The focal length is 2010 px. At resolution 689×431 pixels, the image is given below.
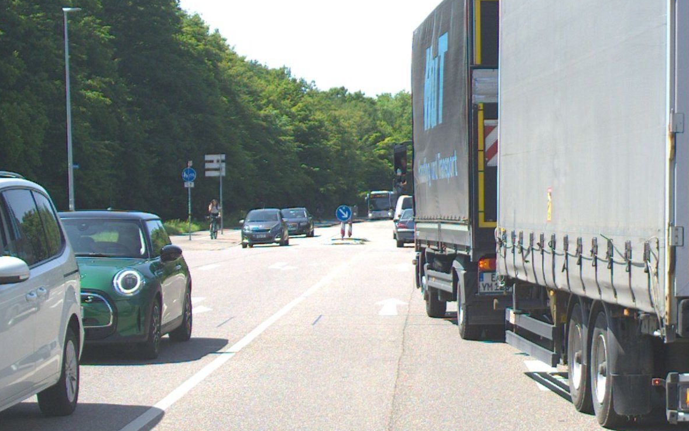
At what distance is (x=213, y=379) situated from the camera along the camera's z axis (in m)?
17.3

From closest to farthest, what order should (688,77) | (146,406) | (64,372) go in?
(688,77) < (64,372) < (146,406)

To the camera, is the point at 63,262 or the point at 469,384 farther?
the point at 469,384

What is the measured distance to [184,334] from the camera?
2270 cm

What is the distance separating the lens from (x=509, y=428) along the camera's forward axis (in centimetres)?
1365

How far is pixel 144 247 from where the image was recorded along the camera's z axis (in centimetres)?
2102

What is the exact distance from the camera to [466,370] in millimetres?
18031

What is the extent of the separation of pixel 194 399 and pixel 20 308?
11.8 ft

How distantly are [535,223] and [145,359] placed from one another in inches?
184

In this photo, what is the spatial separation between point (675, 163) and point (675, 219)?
0.98 feet

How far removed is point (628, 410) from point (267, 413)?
2.82 m

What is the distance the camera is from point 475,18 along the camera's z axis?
63.7ft

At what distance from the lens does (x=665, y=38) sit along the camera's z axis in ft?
36.3

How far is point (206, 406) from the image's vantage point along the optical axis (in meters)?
15.1

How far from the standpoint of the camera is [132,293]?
19.0 metres

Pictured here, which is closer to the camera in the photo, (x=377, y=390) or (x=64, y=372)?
(x=64, y=372)

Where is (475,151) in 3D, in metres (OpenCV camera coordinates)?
(1.28, -0.63, 19.63)

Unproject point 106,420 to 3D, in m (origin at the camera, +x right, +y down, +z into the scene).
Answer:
(-1.67, 1.43, 14.11)

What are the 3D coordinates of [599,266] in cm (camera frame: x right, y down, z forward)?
(169, 33, 1323)

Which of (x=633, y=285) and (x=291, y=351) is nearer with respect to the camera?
(x=633, y=285)

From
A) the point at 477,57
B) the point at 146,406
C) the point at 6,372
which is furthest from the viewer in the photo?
the point at 477,57

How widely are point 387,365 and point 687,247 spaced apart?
8564 mm

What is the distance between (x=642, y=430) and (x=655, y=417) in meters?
0.41
